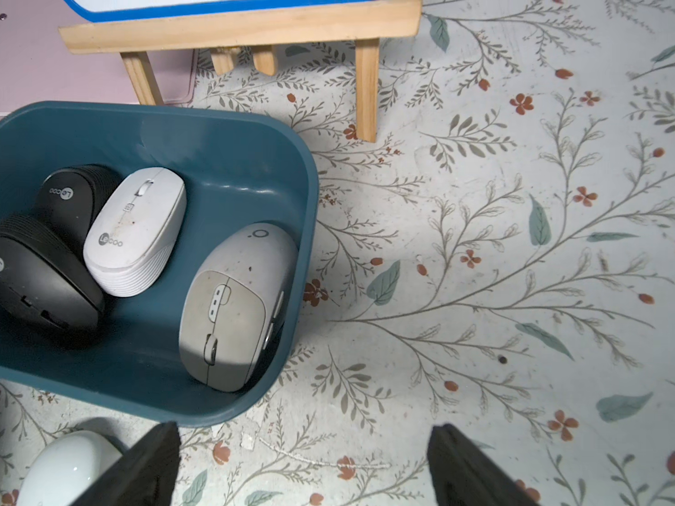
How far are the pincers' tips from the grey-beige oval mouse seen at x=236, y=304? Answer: About 3.9 inches.
